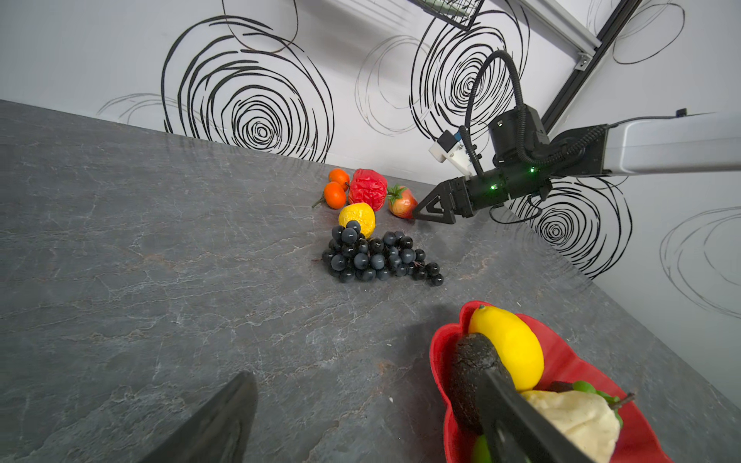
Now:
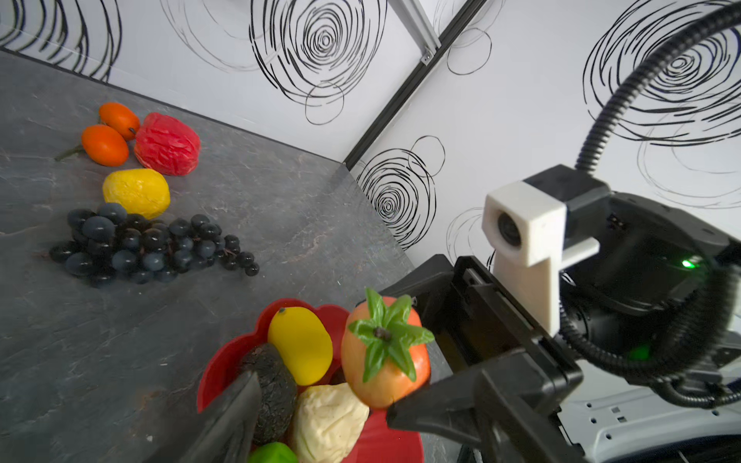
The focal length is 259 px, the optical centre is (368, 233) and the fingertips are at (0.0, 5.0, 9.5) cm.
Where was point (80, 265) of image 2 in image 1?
[339, 263]
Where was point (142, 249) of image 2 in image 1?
[369, 253]
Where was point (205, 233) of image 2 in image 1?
[404, 244]
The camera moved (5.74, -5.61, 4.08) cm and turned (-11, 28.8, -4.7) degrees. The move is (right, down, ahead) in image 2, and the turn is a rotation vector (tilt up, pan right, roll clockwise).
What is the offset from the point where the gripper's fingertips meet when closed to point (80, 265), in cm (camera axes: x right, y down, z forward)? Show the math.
Same point in image 1: (339, 263)
Lens distortion: small
Without the rotation = (339, 263) rotated by (11, -28.8, 4.7) degrees = (185, 204)
Shift in x = 185 - 80 = 105 px
Pixels from centre = 185 - 368 = -183 px
Depth = (focal length * move right - pixels from centre * move ahead) / shift = (259 * 5.74 - (-183) * 4.08) / 105 = (1486.66 - (-746.64)) / 105 = 2233.3 / 105 = 21.3 cm
Right of the camera: about -23.7 cm
Down from the camera: about 2.4 cm
From the fingertips = (right, down, depth) - fingertips = (-23.7, 2.4, 21.3) - (0.0, 5.0, 9.5) = (-23.7, -2.6, 11.8) cm
Between the fingers? no
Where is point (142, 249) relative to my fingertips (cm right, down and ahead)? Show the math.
Same point in image 1: (369, 253)
Lens distortion: small
Without the rotation = (369, 253) rotated by (11, -28.8, 4.7) degrees = (227, 195)
Shift in x = 227 - 142 = 85 px
Pixels from centre = 227 - 368 = -141 px
Depth = (focal length * move right - pixels from centre * move ahead) / shift = (259 * 5.74 - (-141) * 4.08) / 85 = (1486.66 - (-575.28)) / 85 = 2061.94 / 85 = 24.3 cm
Right of the camera: about -21.2 cm
Down from the camera: about 1.3 cm
From the fingertips = (right, down, depth) - fingertips = (-21.2, 1.3, 24.3) - (0.0, 5.0, 9.5) = (-21.2, -3.7, 14.8) cm
Between the fingers? no
